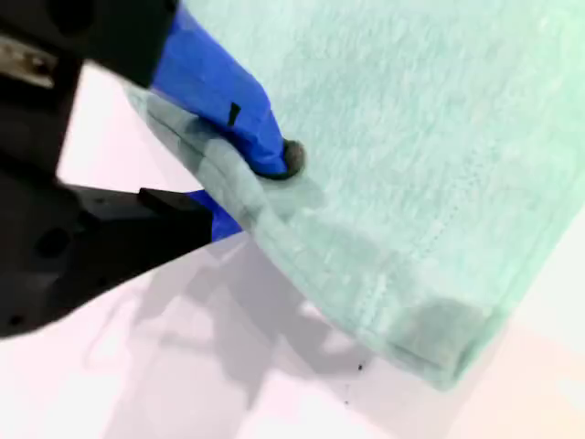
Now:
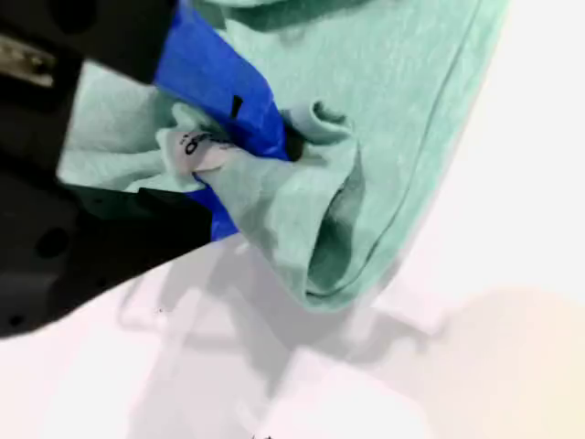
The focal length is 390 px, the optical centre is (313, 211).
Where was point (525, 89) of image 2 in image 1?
out of view
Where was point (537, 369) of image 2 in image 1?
out of view
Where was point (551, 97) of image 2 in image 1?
out of view
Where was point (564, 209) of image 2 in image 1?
out of view
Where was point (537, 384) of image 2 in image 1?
out of view
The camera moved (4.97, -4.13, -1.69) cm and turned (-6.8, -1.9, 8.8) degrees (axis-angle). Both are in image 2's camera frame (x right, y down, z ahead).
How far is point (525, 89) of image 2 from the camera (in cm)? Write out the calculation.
Same point in image 1: out of view, so can't triangulate
Estimated depth ≈ 12.7 cm
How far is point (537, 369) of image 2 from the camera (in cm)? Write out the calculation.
Same point in image 1: out of view, so can't triangulate
Estimated depth ≈ 11.6 cm
